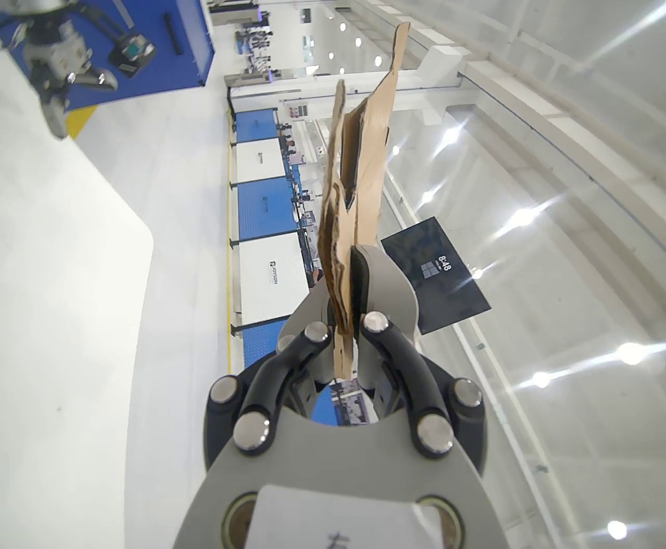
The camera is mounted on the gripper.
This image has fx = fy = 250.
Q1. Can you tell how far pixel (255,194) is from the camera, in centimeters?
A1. Estimated at 475.7 centimeters.

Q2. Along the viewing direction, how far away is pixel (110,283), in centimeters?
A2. Depth: 55.0 centimeters.

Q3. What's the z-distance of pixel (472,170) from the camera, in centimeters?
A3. Approximately 441.2 centimeters.

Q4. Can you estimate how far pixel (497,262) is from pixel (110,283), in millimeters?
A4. That's roughly 4558 millimeters.

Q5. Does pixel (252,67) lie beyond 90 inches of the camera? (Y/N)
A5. Y

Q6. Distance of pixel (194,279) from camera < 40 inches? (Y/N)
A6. N

